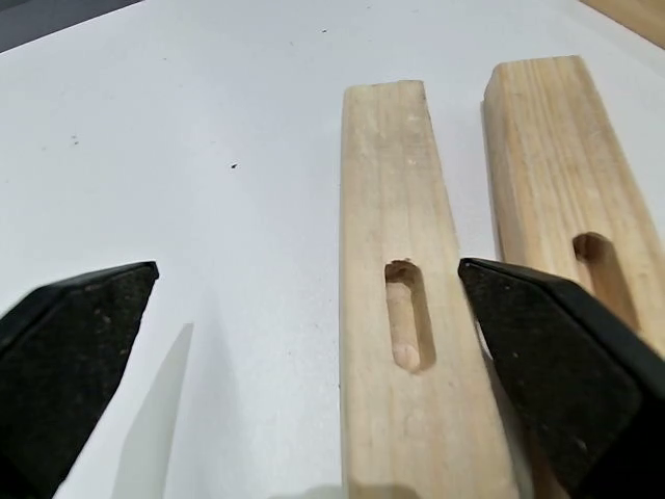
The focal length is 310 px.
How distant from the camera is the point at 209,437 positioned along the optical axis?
0.10 m

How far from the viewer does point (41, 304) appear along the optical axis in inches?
2.42

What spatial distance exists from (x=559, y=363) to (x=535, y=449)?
0.02 meters

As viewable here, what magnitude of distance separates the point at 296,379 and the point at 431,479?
0.05m

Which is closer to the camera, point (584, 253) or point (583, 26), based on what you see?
point (584, 253)

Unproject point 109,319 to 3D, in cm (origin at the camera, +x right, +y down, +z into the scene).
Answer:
(-5.4, 1.3, 7.6)

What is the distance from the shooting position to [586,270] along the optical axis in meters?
0.10

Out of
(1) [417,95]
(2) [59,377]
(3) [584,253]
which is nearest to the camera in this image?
(2) [59,377]

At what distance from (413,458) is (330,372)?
3.8 cm

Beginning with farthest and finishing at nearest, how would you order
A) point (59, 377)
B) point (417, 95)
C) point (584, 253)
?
point (417, 95), point (584, 253), point (59, 377)

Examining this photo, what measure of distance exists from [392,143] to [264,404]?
11.0 cm

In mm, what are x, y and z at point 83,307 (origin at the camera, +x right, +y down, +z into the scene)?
(-55, 9, 69)

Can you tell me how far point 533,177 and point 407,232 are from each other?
50 millimetres

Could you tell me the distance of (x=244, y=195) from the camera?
0.15m

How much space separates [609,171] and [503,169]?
3.3 centimetres

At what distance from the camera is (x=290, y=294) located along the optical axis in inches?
4.83

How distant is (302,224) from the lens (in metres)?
0.14

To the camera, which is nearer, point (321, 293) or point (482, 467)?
point (482, 467)

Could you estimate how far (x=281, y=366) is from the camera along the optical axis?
0.357 feet

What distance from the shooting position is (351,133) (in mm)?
136

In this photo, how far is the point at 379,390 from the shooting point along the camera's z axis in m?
0.08

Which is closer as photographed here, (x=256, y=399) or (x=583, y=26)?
(x=256, y=399)

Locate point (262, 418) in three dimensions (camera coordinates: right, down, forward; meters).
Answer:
(-0.023, 0.049, 0.101)
